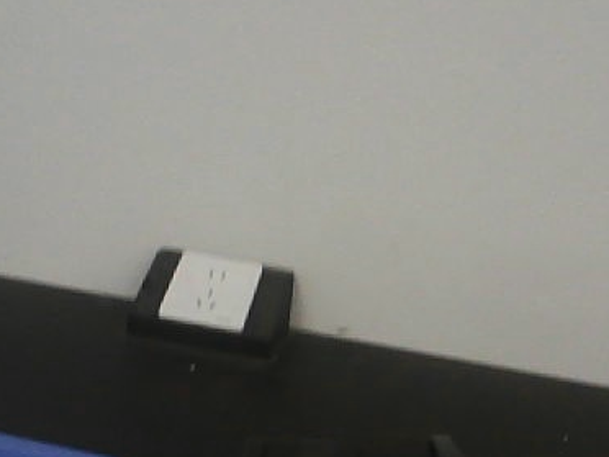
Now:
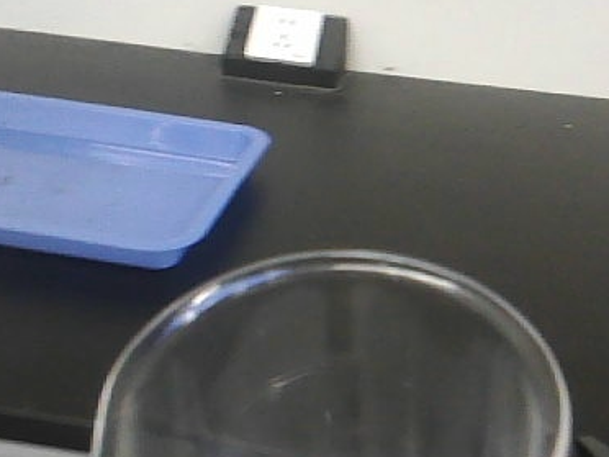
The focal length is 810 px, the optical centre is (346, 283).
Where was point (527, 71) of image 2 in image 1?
[510, 346]
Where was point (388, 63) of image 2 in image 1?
[340, 322]
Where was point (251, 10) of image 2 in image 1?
[172, 257]
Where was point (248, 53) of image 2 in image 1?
[162, 311]
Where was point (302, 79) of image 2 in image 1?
[227, 347]
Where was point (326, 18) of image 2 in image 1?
[265, 272]
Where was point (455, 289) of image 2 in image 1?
out of view
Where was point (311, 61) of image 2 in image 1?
[241, 327]
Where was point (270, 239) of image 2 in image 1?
out of view
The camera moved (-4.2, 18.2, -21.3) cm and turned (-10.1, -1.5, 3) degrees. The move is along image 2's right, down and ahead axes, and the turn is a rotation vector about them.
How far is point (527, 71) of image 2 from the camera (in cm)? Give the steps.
Same point in image 1: (510, 346)
Lens distortion: small
Corrected for the turn = (510, 346) rotated by (10.1, 1.5, -3) degrees = (532, 194)
Disparity in y = 194 - 71 = 123 px
Pixels from centre = 194 - 283 = -89 px
Depth = (focal length * move down - pixels from centre * move ahead) / disparity = (810 * 18.2 - (-89) * (-21.3)) / 123 = (14742 - 1895.7) / 123 = 12846.3 / 123 = 104.4 cm
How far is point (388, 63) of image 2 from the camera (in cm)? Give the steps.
Same point in image 1: (340, 322)
Lens distortion: small
Corrected for the turn = (340, 322) rotated by (10.1, 1.5, -3) degrees = (360, 178)
Disparity in y = 178 - 63 = 115 px
Pixels from centre = 178 - 283 = -105 px
Depth = (focal length * move down - pixels from centre * move ahead) / disparity = (810 * 18.2 - (-105) * (-21.3)) / 115 = (14742 - 2236.5) / 115 = 12505.5 / 115 = 108.7 cm
